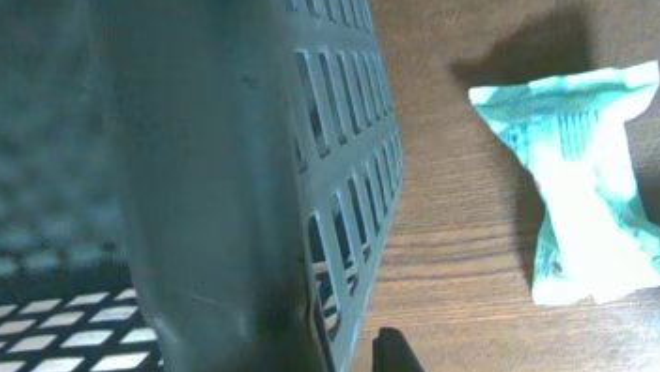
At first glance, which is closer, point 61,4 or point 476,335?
point 61,4

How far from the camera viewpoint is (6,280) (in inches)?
15.45

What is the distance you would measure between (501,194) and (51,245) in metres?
0.27

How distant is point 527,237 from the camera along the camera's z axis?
1.110 ft

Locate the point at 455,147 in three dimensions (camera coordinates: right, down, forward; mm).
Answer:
(68, -22, 335)

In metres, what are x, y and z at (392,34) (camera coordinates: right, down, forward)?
(0.033, -0.082, 0.327)

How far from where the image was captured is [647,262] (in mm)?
288

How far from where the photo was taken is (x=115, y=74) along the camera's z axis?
0.06 m

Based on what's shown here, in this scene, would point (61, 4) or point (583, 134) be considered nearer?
point (583, 134)

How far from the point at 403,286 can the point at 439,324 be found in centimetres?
3.0

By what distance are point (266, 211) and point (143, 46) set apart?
0.02 meters

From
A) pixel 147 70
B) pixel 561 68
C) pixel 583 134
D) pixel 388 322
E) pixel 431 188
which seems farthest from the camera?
pixel 388 322

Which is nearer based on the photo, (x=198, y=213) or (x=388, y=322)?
(x=198, y=213)

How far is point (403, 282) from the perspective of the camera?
365mm

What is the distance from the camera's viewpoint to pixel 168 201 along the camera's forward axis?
0.207ft

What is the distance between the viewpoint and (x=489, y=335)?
360 millimetres

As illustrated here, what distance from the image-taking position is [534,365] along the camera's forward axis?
0.36 m

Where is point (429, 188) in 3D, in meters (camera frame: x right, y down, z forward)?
(0.055, 0.001, 0.345)

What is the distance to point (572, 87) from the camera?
0.28 m

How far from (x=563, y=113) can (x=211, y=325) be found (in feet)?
0.82

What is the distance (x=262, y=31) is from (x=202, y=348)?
34 mm

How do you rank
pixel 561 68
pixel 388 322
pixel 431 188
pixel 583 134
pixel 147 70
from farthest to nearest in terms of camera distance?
pixel 388 322
pixel 431 188
pixel 561 68
pixel 583 134
pixel 147 70

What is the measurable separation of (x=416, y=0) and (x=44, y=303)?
0.964 ft
